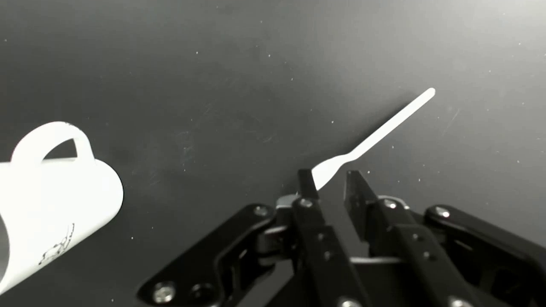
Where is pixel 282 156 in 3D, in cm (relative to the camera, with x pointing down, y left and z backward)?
(0.1, -0.7, -28.7)

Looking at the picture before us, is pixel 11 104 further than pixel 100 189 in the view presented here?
Yes

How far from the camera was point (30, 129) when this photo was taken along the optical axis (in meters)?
0.302

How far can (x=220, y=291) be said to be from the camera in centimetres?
8.5

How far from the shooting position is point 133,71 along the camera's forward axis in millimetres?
289

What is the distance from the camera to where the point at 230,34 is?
0.279 m

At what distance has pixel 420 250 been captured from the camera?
92mm

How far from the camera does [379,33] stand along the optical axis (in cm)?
26.9

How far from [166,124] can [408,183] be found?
228 millimetres

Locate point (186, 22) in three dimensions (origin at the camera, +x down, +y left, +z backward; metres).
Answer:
(-0.119, 0.079, -0.281)

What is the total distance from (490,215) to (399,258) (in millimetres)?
242

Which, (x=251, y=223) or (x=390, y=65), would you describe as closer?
(x=251, y=223)

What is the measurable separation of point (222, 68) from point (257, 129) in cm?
6.3

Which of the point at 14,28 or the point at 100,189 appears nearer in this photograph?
the point at 100,189

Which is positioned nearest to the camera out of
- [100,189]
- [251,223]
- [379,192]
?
[251,223]

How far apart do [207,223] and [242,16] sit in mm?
193

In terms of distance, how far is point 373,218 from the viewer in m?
0.130

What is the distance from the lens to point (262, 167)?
290 millimetres

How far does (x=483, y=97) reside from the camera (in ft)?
0.880

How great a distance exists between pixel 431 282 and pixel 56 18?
0.357 metres

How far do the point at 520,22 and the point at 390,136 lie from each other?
0.452ft

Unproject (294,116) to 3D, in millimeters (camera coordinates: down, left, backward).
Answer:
(-35, -18, -282)

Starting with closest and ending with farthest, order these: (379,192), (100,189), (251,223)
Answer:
(251,223) → (100,189) → (379,192)
